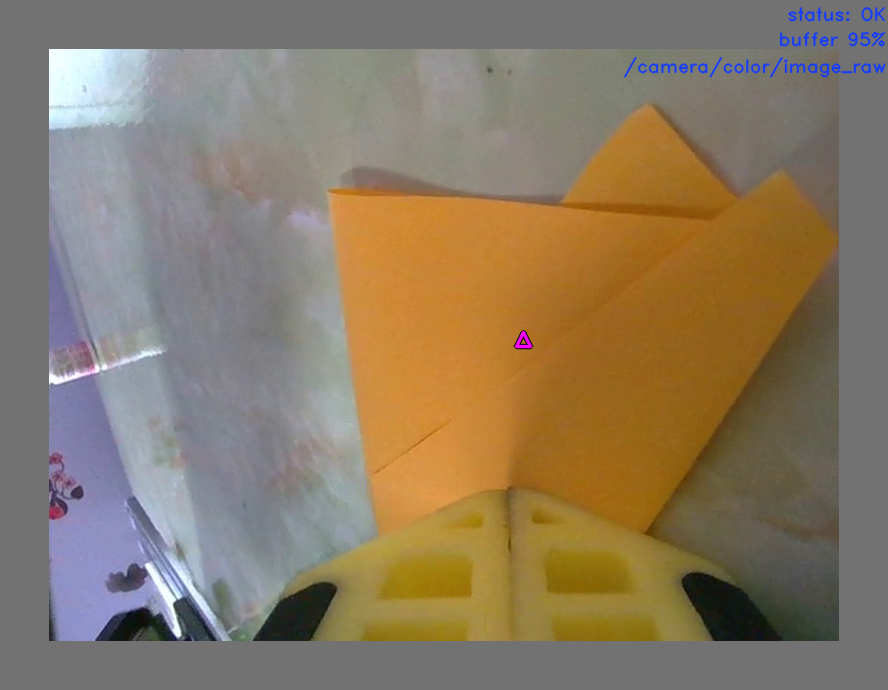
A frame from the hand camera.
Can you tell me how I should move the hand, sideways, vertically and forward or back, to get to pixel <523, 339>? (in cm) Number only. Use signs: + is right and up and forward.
0.2, 3.3, 0.1
